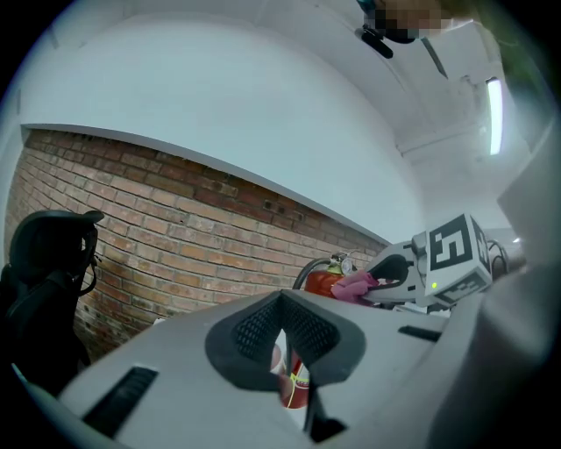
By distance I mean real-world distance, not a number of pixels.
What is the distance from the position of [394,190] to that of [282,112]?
1246 millimetres

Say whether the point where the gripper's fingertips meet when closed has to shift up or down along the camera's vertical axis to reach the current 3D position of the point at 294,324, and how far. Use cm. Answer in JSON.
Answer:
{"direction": "down", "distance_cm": 2.2}

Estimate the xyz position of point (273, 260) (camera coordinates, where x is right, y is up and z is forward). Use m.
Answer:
(-0.029, -0.171, 0.640)

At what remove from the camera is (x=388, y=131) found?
1157 mm

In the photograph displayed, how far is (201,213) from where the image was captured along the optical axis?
507 millimetres

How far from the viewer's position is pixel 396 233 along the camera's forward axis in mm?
1029

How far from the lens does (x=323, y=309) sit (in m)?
0.07

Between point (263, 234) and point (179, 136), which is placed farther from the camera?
point (263, 234)

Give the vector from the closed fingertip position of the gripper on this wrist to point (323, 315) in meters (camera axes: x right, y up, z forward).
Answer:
(0.017, 0.002, -0.045)

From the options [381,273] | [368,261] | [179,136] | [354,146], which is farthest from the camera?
[368,261]

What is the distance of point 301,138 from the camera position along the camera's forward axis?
1.807ft

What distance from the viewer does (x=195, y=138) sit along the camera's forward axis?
366mm

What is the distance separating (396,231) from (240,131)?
57.67 inches

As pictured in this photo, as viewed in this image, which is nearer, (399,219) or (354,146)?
(354,146)

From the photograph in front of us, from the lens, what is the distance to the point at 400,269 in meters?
0.17

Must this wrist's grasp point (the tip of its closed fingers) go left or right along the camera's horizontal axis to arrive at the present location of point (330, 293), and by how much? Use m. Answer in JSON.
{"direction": "right", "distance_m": 0.097}

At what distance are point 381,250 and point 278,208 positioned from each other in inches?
47.08

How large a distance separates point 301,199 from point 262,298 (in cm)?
54.7

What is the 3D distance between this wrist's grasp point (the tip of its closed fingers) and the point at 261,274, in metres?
0.54

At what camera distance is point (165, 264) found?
1.407 ft

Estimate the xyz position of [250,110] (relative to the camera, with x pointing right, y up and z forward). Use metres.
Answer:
(-0.124, 0.481, 0.445)

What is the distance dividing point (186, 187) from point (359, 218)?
92.2cm

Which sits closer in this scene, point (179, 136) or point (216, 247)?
point (179, 136)

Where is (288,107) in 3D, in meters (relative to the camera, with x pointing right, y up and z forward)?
(0.044, 0.584, 0.525)

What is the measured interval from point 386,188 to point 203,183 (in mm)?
1314

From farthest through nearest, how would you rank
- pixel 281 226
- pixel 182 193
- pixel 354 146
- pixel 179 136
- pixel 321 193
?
pixel 354 146 → pixel 281 226 → pixel 321 193 → pixel 182 193 → pixel 179 136

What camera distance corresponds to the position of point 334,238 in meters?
0.83
